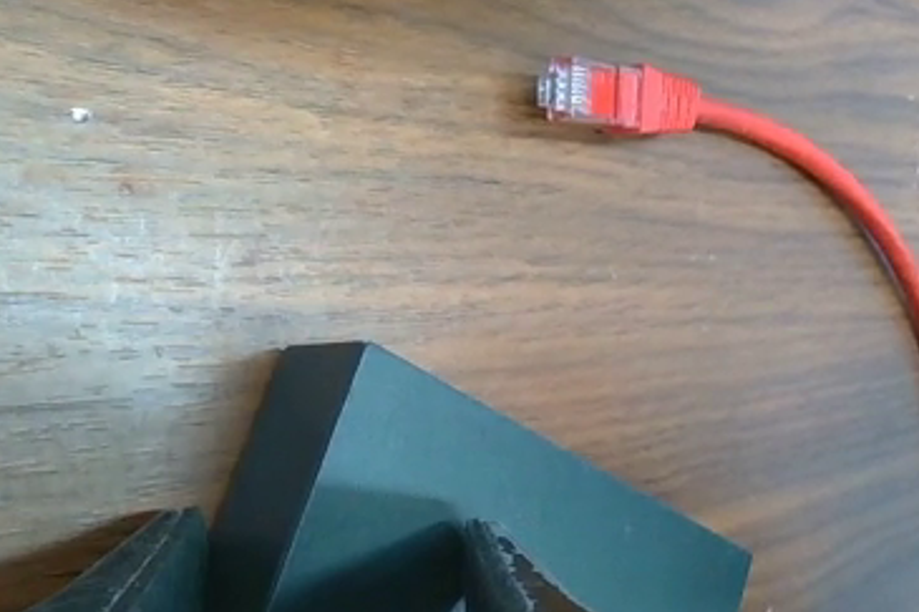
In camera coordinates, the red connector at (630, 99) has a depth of 19 cm.
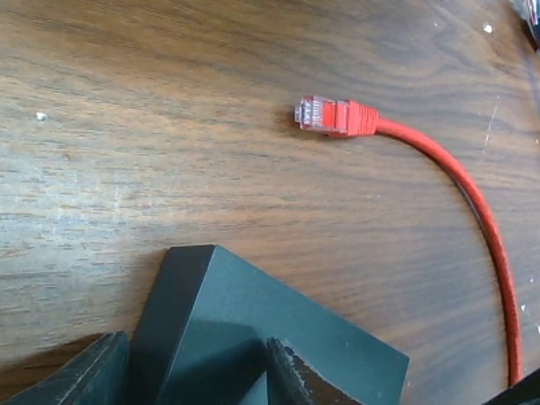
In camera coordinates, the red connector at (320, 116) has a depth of 19 cm.
